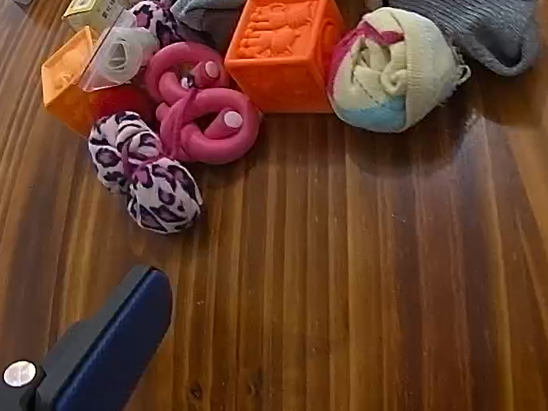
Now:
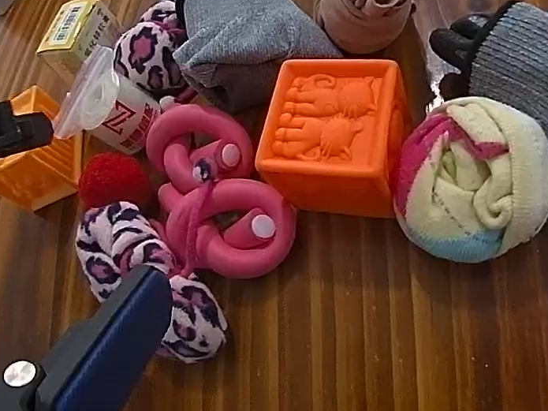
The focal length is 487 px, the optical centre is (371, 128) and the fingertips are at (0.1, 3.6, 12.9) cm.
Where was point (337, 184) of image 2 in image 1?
[283, 77]
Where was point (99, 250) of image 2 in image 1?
[107, 143]
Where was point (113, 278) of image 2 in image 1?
[115, 161]
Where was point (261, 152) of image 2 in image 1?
[229, 55]
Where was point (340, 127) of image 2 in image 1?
[285, 33]
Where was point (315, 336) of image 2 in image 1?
[270, 206]
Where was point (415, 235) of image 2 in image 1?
[341, 109]
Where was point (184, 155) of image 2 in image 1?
[175, 79]
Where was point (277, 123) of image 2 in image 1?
[241, 36]
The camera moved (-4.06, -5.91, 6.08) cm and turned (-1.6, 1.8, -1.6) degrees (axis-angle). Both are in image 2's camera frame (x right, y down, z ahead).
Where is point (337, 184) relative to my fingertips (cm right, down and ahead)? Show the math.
Match in image 1: (283, 77)
Lens distortion: small
With the camera's turn undone = (283, 77) rotated by (1.6, -1.8, 1.6) degrees = (268, 60)
Disparity in y = 60 − 184 = -124 px
Pixels from centre = 60 − 128 = -68 px
Depth = (focal length × move down − pixels from centre × move ahead) / disparity = (487 × (-5.91) − (-68) × 6.08) / (-124) = (-2878.17 − (-413.44)) / (-124) = -2464.73 / (-124) = 19.9 cm
Right of the camera = (x − centre x) × depth / focal length = (337 − 371) × 19.9 / 487 = -1.4 cm
Down from the camera = (y − centre y) × depth / focal length = (184 − 128) × 19.9 / 487 = 2.3 cm
From the fingertips = (right, down, depth) − fingertips = (-1.4, 2.3, 19.9) − (0.1, 3.6, 12.9) = (-1.5, -1.3, 7.0) cm
Between the fingers? no
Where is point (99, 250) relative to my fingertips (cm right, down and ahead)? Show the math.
Match in image 1: (107, 143)
Lens distortion: too large to triangulate
Depth by eye ≈ 19.6 cm
Right of the camera ≈ -12.7 cm
Down from the camera ≈ 5.7 cm
From the fingertips = (right, down, depth) − fingertips = (-12.7, 5.7, 19.6) − (0.1, 3.6, 12.9) = (-12.8, 2.1, 6.7) cm
Between the fingers? no
